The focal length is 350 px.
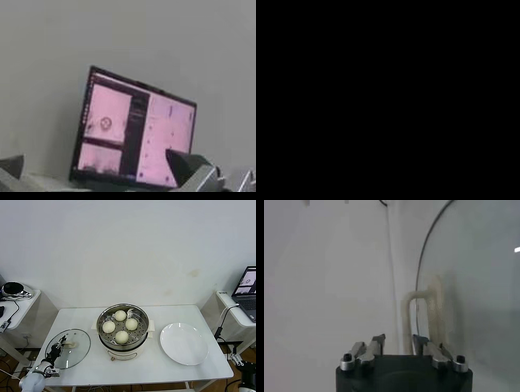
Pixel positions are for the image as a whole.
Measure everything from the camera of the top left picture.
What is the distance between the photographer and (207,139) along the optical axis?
1.12 meters

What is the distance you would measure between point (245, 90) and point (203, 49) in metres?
0.23

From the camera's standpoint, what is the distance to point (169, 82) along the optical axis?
102.5 cm

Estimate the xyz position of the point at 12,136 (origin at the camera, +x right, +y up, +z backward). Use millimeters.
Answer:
(-255, -91, -753)

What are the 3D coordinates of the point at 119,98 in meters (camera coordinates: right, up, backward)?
(-0.021, -0.006, -0.832)

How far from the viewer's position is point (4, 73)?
28.94 inches

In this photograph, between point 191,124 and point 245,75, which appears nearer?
point 191,124

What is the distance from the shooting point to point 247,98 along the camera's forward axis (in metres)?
1.22

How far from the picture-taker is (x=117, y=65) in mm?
916

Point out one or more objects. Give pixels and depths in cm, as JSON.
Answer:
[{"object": "laptop", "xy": [133, 132], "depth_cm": 85.7}]

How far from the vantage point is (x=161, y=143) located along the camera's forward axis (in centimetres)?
91.8

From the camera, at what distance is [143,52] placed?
0.96 metres

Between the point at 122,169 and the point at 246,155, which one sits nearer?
the point at 122,169

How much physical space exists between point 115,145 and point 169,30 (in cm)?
38.7

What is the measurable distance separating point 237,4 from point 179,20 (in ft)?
0.84

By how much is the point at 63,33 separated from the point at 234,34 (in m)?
0.60

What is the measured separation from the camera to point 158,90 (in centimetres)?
91.8

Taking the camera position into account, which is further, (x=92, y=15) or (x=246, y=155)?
(x=246, y=155)
